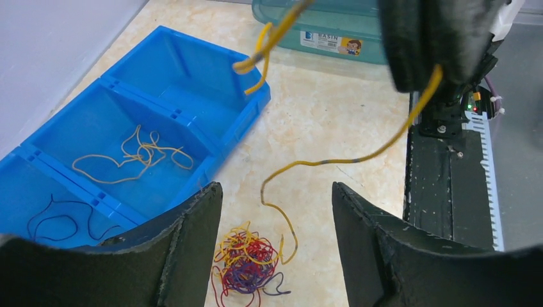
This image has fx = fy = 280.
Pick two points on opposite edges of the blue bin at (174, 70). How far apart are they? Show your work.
Real size ≈ 25.1 cm
Edge pixels: (139, 43), (255, 119)
Apparent size = √((255 - 139)² + (119 - 43)²) = 139 px
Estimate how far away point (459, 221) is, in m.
0.406
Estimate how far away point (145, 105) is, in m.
0.420
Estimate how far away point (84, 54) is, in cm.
65.5
